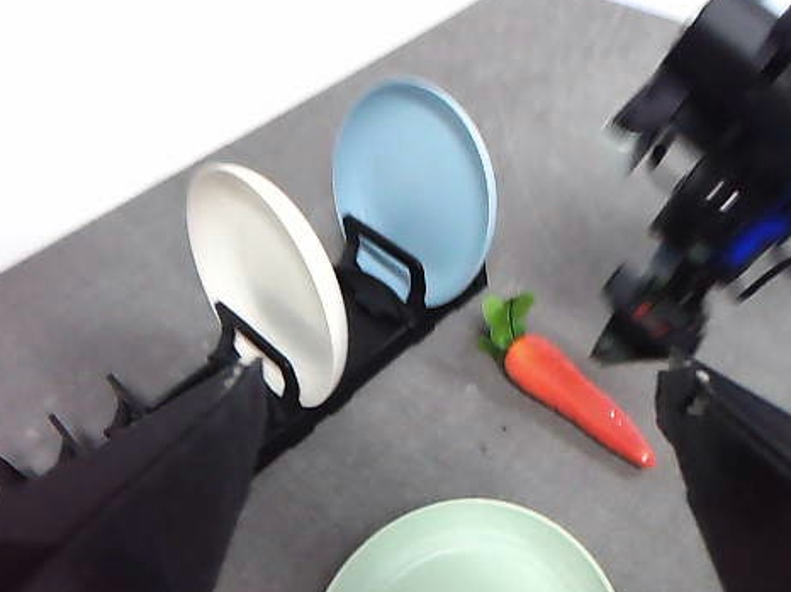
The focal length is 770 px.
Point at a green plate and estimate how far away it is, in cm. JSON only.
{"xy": [467, 577], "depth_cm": 52.8}
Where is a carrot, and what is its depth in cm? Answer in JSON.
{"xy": [574, 396], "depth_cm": 60.7}
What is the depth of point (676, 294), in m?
0.462
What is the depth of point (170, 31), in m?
0.840
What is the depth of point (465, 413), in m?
0.633
